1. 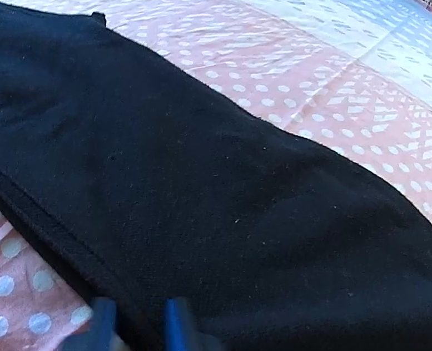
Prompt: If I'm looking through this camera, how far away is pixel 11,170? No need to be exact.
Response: That's 151 millimeters.

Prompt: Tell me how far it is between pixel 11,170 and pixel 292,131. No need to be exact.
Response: Looks like 177 millimeters.

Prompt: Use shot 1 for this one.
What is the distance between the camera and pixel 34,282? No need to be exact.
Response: Roughly 130 millimeters from the viewpoint.

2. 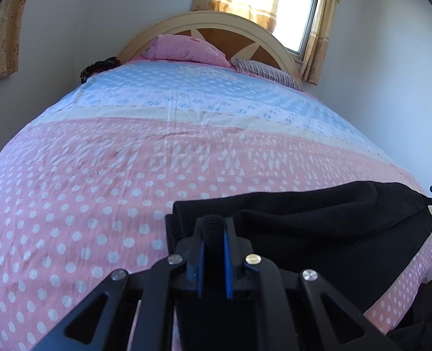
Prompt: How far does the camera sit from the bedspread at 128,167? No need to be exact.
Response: About 205 millimeters from the camera.

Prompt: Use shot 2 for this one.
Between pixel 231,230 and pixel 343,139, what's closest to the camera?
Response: Going with pixel 231,230.

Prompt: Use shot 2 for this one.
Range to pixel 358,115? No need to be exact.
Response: Its depth is about 1600 millimeters.

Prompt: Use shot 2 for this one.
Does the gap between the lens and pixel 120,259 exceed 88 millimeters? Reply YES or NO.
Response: YES

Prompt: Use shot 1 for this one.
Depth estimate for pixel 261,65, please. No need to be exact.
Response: 295 millimeters or so.

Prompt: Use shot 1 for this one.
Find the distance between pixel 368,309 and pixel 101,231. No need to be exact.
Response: Close to 118 millimeters.

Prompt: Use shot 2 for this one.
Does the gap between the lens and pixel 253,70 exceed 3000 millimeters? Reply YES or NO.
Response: NO

